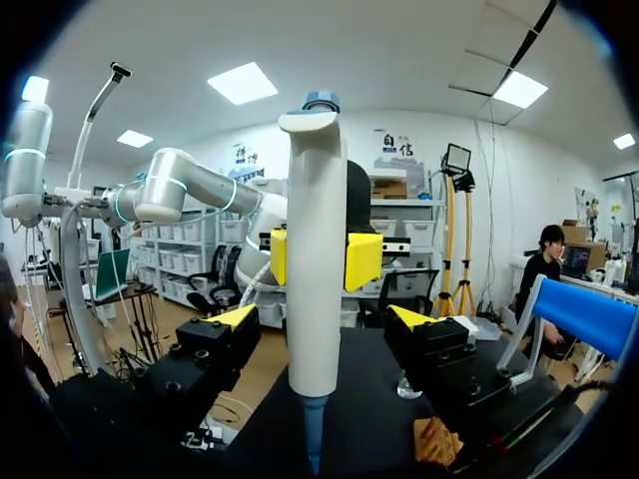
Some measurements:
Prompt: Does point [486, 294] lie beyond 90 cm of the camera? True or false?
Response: True

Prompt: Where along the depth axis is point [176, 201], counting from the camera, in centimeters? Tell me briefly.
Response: Relative to the camera, point [176, 201] sits at a depth of 40.2 cm.

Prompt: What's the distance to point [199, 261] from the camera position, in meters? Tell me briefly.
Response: The distance between the lens and point [199, 261] is 2.245 m.

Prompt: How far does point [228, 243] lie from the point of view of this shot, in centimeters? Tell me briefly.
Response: From the lens, point [228, 243] is about 210.0 cm away.

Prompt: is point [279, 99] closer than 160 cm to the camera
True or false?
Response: False

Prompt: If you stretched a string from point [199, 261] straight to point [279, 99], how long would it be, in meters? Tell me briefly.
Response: A straight line from point [199, 261] to point [279, 99] would be 2.186 m long.

